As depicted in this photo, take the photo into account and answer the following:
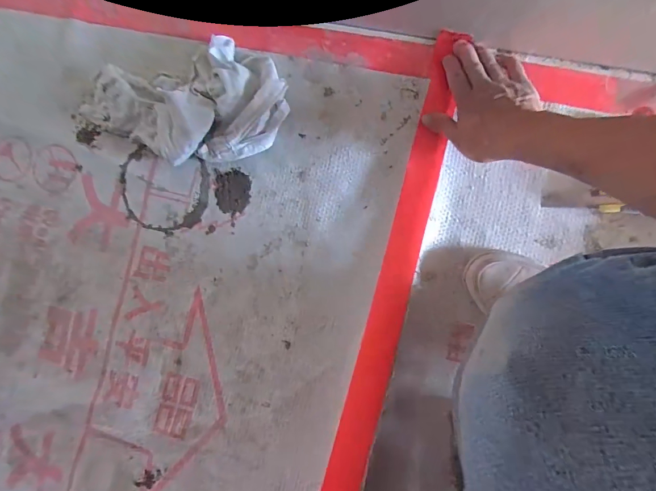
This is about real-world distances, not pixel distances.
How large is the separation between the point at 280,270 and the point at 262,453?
0.240 meters

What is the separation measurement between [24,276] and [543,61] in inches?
28.92

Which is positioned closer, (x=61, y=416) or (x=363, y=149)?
(x=363, y=149)

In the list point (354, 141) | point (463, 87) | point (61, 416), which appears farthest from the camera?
point (61, 416)

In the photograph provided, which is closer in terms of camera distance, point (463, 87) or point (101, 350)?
point (463, 87)

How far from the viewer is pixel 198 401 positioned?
0.491m

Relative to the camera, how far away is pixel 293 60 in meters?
0.484

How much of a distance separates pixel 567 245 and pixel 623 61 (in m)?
0.219

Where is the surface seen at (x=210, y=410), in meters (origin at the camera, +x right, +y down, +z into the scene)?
(-0.155, 0.218, 0.490)

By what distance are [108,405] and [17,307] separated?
0.632 ft

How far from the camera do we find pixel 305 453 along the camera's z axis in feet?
1.527

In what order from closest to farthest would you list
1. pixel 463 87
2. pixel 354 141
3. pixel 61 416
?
pixel 463 87, pixel 354 141, pixel 61 416

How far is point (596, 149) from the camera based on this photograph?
306 millimetres

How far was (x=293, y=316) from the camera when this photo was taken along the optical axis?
474mm

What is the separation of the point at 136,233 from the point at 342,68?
35.2cm

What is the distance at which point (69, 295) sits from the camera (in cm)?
51.1

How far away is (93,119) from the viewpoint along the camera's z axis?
513 mm

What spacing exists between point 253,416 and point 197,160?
0.346 meters

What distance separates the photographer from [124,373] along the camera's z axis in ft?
1.672

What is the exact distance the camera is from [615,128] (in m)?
0.294

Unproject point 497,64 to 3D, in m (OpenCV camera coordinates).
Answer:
(0.194, -0.207, 0.423)

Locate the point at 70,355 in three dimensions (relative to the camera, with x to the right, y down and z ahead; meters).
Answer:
(-0.360, 0.154, 0.520)

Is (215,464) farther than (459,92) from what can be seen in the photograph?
Yes
